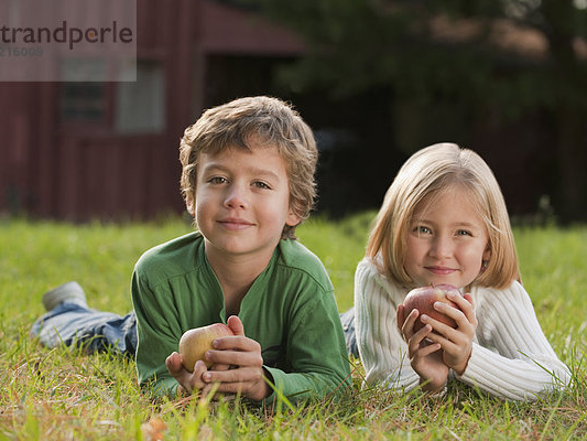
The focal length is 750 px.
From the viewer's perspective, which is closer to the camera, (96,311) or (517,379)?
(517,379)

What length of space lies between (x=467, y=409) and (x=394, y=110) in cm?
1067

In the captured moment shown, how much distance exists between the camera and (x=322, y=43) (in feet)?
34.3

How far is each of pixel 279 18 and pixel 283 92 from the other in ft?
6.00

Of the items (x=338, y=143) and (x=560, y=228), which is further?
(x=338, y=143)

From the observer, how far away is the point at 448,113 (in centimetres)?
1248

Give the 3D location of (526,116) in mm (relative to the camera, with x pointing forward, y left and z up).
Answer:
(13508, -4191, 1868)

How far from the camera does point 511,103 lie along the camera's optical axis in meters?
10.1

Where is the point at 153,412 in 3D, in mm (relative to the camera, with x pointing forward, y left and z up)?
(2342, 433, -595)

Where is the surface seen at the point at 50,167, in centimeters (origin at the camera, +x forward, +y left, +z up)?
(1114, 358, 79)

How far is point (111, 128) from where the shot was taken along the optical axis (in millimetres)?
11339

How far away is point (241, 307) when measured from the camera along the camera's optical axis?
261 centimetres

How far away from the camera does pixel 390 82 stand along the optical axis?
11.3m

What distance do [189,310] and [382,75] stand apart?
8353mm

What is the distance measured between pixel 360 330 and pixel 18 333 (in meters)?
1.69

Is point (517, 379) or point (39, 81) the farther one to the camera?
point (39, 81)

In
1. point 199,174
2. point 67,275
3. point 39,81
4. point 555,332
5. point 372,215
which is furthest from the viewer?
point 39,81

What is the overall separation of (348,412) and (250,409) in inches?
13.0

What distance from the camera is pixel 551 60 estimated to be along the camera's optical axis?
36.6 feet

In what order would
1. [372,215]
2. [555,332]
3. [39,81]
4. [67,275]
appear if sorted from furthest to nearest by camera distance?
[39,81], [372,215], [67,275], [555,332]

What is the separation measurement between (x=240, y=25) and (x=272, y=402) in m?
9.26

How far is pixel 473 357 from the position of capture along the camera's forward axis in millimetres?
2547

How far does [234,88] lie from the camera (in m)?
11.8
